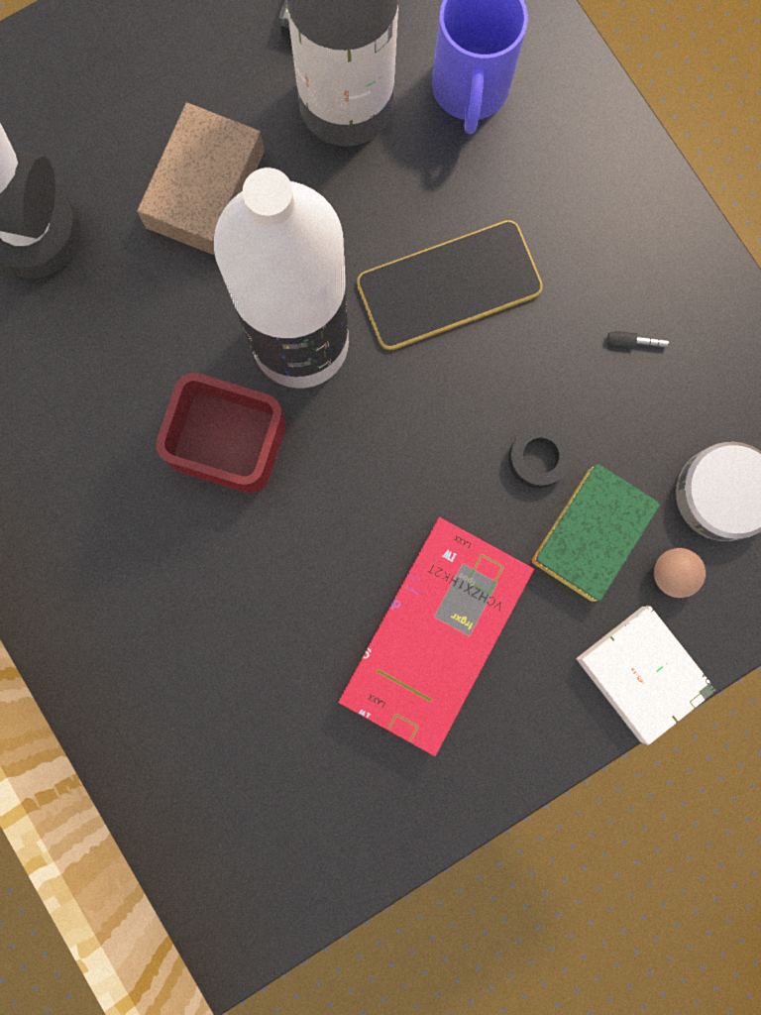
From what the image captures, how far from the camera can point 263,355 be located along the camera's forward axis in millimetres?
827

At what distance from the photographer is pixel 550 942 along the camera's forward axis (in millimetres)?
1700

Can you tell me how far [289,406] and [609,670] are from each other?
36.3cm

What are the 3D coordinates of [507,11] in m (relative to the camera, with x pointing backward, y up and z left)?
(-0.872, 0.433, -0.111)

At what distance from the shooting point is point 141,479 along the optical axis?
2.927ft

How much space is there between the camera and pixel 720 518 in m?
0.86

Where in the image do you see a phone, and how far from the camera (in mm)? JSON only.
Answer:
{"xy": [449, 284], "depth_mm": 910}

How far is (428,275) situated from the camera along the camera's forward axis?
0.91 meters

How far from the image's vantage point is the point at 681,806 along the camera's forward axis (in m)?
1.73

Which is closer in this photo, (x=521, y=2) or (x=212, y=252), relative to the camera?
(x=521, y=2)

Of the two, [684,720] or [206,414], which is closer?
[206,414]

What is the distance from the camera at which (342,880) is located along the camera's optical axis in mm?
853

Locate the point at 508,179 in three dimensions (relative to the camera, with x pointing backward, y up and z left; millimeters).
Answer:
(-932, 305, -120)

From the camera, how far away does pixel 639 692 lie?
2.788ft

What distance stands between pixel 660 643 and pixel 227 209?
50.1 cm

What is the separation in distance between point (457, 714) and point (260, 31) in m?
0.66

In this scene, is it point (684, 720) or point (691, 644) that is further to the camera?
point (684, 720)

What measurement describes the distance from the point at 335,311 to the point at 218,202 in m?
0.21
